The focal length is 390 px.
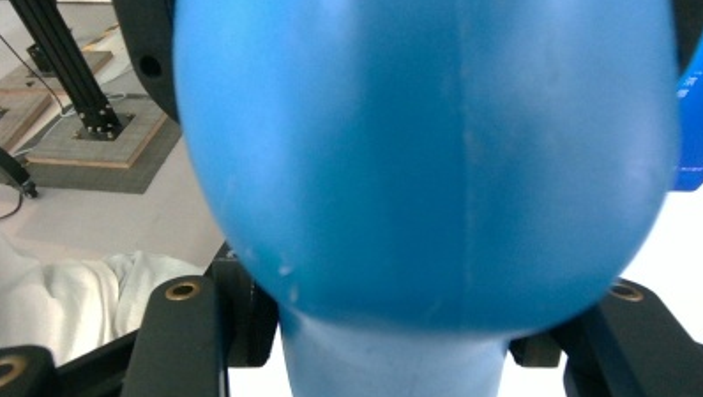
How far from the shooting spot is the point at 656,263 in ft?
0.947

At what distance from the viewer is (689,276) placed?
28.1 cm

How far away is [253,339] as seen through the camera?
77 mm

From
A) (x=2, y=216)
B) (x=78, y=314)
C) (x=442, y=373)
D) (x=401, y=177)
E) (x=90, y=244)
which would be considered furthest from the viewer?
(x=2, y=216)

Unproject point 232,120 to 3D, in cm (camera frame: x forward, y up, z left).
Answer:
(4.7, 1.0, 1.5)

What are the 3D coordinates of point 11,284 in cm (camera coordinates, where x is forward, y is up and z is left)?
(34.0, -7.9, 31.0)

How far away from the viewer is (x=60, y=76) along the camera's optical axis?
1.254m

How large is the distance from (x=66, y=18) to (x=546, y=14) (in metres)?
3.115

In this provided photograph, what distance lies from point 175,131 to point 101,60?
82.1cm

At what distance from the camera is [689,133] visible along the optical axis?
29.8 cm

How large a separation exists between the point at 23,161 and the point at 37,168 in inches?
2.23

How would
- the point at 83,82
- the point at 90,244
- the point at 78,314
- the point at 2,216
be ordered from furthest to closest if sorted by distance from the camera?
1. the point at 83,82
2. the point at 2,216
3. the point at 90,244
4. the point at 78,314

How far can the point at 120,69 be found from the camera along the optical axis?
5.953ft

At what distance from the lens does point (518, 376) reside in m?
0.232

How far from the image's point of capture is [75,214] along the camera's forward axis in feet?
3.861

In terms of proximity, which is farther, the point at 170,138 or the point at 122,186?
the point at 170,138

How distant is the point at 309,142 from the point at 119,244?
1.260 meters

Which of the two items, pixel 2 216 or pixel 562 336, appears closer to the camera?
pixel 562 336

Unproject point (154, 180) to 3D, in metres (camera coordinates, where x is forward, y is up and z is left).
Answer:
(1.278, 0.060, 0.665)

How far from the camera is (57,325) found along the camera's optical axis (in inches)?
13.35

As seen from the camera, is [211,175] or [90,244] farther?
[90,244]

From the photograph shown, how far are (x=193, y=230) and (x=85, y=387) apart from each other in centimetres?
115.3

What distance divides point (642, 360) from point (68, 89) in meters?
1.654
